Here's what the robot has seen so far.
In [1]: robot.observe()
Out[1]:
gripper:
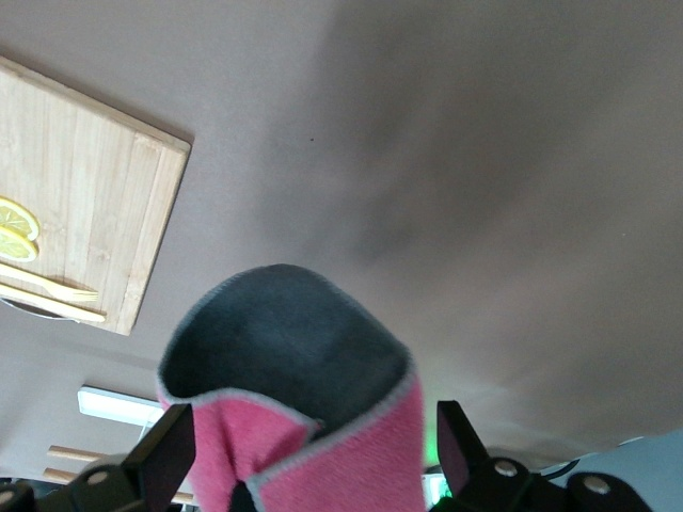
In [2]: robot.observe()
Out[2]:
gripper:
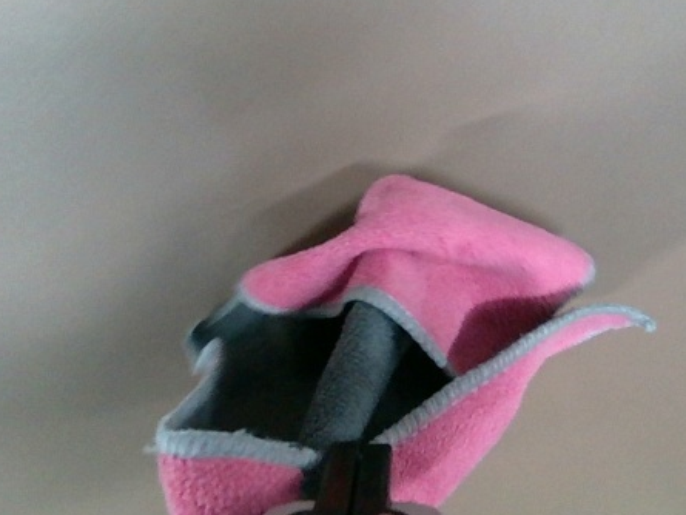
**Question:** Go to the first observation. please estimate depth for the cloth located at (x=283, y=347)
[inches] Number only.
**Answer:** 9.2

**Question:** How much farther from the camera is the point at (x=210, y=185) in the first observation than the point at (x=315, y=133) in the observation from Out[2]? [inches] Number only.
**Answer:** 5.5

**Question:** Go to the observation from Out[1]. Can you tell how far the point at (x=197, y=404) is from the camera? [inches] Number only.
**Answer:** 6.9

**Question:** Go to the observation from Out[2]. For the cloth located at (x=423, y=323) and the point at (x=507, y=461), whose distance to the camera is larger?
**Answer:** point at (x=507, y=461)

